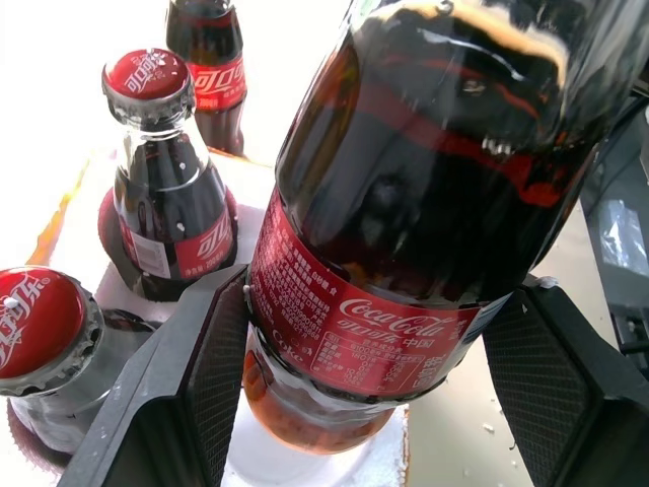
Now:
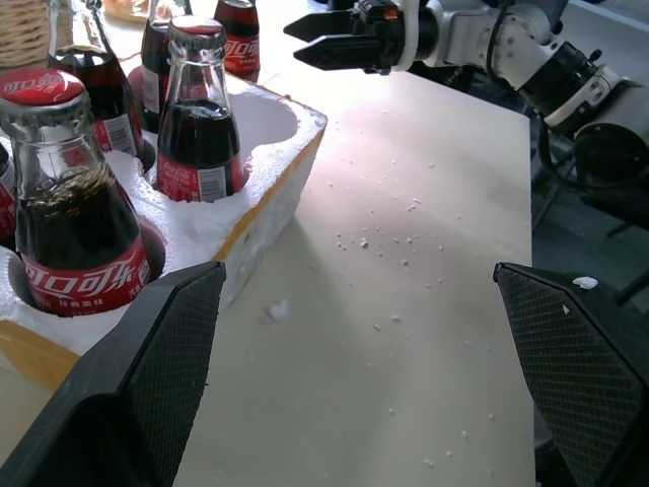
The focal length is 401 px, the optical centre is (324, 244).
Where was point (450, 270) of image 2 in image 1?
hidden
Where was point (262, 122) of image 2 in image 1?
hidden
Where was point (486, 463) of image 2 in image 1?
out of view
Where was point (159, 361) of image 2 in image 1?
on the gripper
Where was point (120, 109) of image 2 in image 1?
hidden
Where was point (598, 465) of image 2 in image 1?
on the gripper
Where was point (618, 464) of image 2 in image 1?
on the gripper
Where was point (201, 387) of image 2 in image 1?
on the gripper
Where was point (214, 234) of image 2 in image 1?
out of view
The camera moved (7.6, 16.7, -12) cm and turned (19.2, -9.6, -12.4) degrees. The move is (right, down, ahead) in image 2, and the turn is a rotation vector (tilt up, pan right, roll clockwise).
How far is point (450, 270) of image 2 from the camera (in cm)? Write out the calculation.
Same point in image 1: hidden, so can't triangulate
Depth by eye ~ 37.7 cm
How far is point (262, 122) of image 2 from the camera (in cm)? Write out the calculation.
Same point in image 1: hidden, so can't triangulate
Depth by eye ~ 31.7 cm
